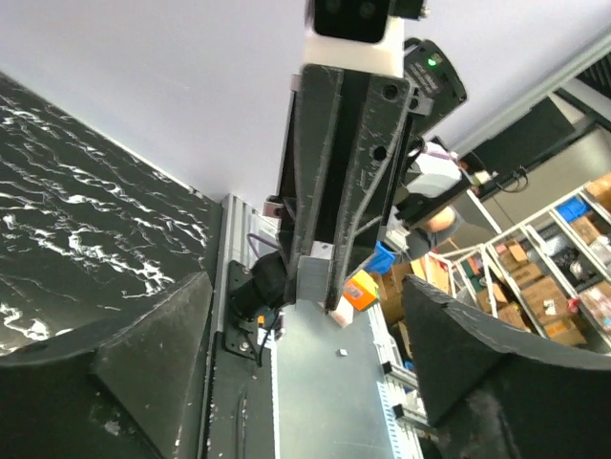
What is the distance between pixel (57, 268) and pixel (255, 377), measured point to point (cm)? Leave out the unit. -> 33.9
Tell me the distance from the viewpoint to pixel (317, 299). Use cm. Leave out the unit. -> 15.8
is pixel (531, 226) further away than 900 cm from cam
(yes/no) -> no
